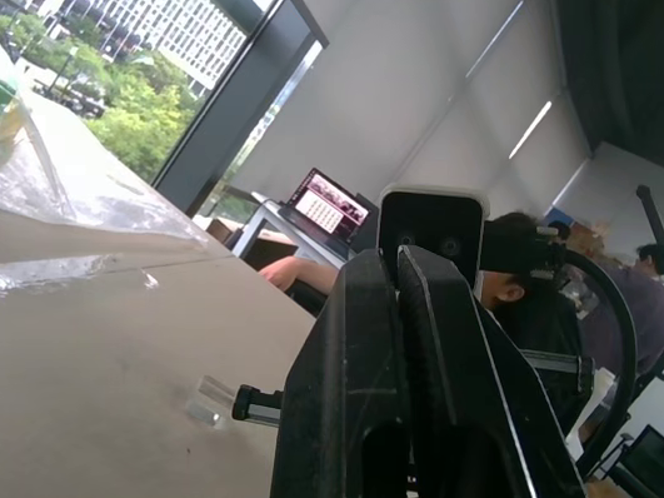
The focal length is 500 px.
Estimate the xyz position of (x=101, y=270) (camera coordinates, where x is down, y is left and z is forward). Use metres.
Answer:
(0.019, 0.204, 0.442)

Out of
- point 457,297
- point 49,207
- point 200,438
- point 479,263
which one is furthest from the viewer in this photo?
point 49,207

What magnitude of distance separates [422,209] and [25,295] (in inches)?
11.53

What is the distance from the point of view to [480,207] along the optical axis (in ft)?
0.57

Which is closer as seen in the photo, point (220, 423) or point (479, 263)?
point (479, 263)

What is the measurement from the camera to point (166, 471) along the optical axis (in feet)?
0.95

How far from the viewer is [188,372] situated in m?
0.39

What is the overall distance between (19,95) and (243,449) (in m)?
0.35

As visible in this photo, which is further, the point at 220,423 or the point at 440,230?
the point at 220,423

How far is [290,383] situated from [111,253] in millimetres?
463

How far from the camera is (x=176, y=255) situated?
59.0 centimetres

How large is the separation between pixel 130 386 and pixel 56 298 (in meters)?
0.09

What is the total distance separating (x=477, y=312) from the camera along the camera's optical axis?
6.9 centimetres

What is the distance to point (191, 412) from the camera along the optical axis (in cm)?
35.0

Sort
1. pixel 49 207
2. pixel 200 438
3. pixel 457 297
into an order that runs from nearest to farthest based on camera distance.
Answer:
pixel 457 297 < pixel 200 438 < pixel 49 207

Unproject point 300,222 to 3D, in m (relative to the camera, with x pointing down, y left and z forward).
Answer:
(-0.083, 0.092, 1.497)

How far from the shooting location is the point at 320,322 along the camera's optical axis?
2.99 inches

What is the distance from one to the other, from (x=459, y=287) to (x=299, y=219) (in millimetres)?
1456

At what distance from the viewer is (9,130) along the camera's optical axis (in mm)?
424

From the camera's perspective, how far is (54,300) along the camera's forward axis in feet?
1.17

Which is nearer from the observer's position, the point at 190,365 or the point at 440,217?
the point at 440,217

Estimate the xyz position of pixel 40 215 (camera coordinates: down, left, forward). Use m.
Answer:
(-0.030, 0.263, 0.449)

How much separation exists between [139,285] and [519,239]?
1.243 ft
